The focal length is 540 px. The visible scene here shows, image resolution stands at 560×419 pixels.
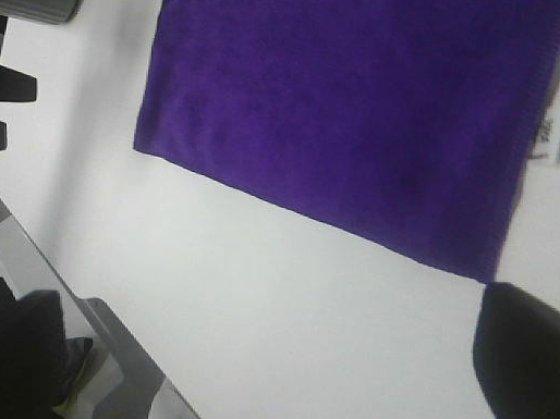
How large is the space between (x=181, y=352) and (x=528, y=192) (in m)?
0.25

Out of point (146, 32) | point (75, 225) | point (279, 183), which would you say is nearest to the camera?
point (279, 183)

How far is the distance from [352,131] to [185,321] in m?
0.18

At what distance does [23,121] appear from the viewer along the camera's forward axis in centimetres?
58.6

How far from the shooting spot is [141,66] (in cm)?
42.7

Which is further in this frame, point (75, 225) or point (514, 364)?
point (75, 225)

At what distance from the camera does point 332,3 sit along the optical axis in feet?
0.96

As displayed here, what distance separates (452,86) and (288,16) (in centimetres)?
11.6

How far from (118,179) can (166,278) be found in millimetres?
104

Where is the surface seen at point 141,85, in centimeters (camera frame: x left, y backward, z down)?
(11.0, -42.7, -9.9)

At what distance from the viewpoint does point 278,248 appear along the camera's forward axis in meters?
0.32

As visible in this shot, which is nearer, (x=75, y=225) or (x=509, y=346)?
(x=509, y=346)

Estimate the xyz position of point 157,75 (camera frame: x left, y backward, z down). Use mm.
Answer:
(93, -409, -102)

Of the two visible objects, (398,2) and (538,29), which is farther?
(398,2)

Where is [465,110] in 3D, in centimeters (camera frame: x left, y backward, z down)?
(-8.2, -24.1, -4.4)

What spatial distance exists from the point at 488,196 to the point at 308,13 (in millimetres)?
145

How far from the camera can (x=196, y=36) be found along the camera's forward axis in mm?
373

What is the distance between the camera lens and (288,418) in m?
0.31

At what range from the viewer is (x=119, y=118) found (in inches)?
17.65

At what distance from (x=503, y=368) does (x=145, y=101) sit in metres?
0.36

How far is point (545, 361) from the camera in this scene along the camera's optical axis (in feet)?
0.32

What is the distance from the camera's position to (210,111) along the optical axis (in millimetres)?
363

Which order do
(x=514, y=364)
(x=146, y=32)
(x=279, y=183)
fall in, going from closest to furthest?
(x=514, y=364) → (x=279, y=183) → (x=146, y=32)
